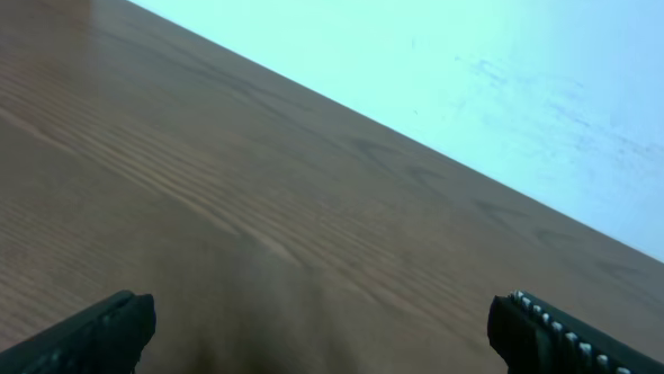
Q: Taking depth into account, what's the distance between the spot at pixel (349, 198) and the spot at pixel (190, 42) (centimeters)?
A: 37.4 centimeters
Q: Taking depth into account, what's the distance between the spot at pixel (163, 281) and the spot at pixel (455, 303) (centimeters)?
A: 26.3 centimeters
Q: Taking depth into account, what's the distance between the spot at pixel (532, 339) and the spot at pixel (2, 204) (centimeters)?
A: 33.0 centimeters
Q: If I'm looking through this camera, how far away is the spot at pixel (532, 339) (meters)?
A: 0.084 meters
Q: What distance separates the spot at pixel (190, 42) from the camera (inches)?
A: 22.4 inches
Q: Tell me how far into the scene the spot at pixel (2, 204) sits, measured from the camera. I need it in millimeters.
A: 254 millimeters
